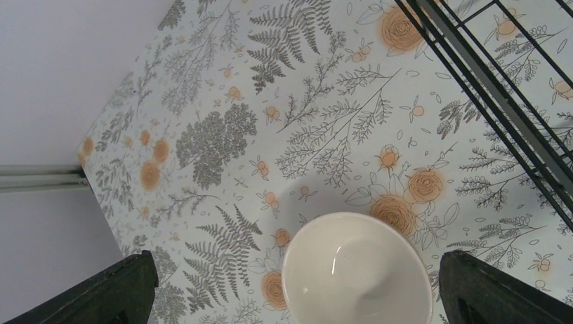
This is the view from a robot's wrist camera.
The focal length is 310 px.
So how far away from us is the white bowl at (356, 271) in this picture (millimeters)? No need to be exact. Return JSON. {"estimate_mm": 278}
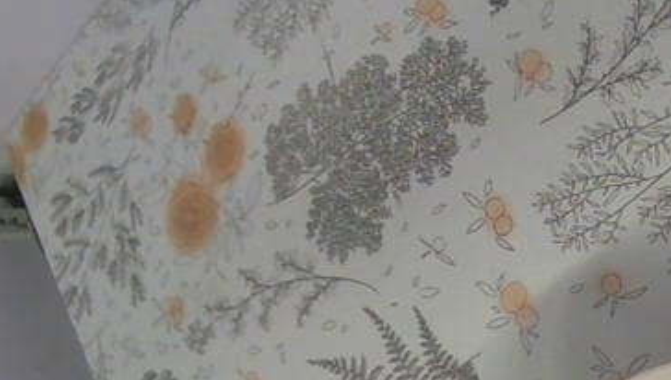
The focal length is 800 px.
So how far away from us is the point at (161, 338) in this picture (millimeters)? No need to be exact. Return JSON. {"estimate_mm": 460}
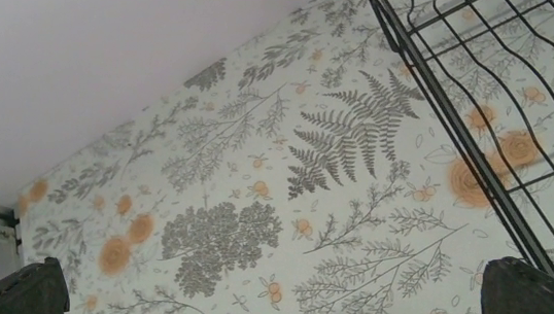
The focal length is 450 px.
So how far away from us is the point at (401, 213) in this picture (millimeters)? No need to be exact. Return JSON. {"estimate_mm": 385}
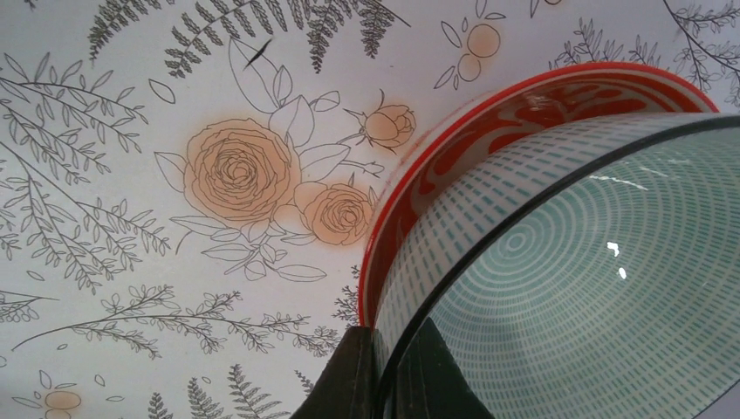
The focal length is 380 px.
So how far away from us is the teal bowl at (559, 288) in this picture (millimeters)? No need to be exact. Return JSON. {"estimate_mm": 127}
